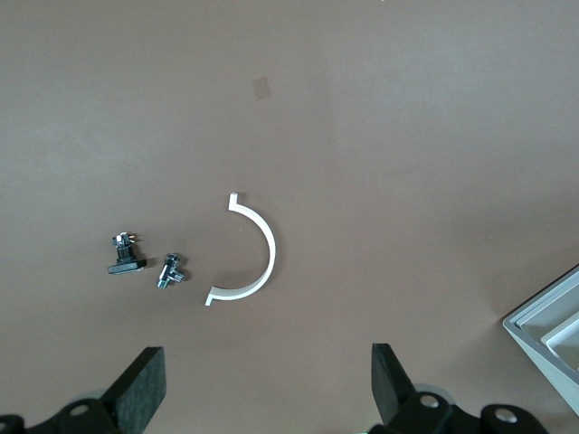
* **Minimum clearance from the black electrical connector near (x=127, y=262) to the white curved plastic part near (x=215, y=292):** 112 millimetres
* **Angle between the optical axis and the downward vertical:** 11°
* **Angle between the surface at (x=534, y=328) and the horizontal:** 85°
